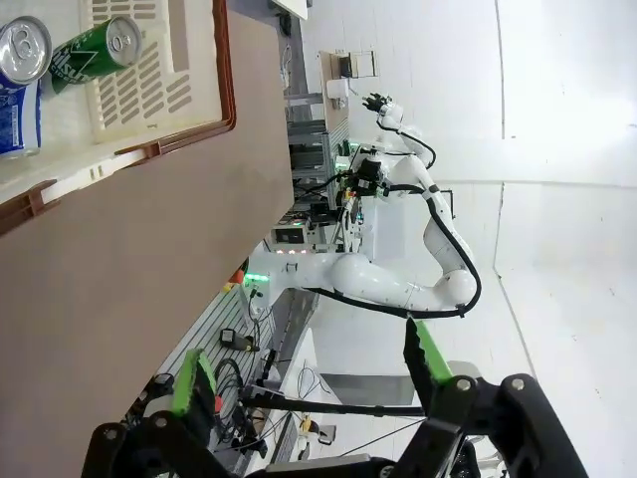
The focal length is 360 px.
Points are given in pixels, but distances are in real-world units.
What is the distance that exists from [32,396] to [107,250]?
217 mm

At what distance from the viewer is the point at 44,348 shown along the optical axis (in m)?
0.310

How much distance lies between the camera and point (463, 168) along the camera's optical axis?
4.273 m

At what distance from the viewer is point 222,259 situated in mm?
742

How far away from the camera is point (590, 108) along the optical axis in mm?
3436

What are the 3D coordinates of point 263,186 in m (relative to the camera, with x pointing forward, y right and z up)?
(0.947, -0.147, 0.155)

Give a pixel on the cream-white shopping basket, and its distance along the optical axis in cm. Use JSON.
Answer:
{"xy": [150, 90], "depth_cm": 34.2}

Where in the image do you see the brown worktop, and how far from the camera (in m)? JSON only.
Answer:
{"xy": [140, 268], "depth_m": 0.488}

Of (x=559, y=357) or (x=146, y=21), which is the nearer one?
(x=146, y=21)

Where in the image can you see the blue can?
(22, 83)

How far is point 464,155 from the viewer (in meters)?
4.199

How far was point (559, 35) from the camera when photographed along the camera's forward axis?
3158 mm

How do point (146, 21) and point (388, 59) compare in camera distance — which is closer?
point (146, 21)

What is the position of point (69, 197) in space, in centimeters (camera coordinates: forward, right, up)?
(35.3, -29.4, 5.6)

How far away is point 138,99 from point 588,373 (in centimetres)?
425.4

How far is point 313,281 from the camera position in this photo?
3.643 ft

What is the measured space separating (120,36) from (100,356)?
0.380 m

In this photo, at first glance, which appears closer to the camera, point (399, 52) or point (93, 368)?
point (93, 368)

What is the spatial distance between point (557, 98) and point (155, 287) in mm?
4813

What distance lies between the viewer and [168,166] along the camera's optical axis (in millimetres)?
546
